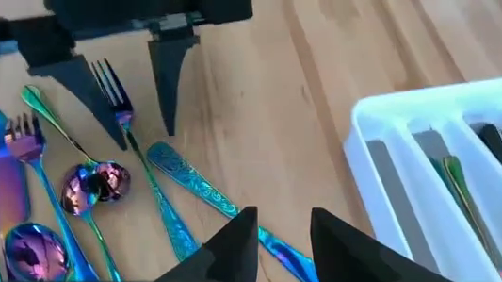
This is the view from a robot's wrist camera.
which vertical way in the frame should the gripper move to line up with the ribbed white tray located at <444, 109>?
Up
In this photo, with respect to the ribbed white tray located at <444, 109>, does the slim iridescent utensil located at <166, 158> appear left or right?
Left
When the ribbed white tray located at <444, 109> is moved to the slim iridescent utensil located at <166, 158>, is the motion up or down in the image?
Down
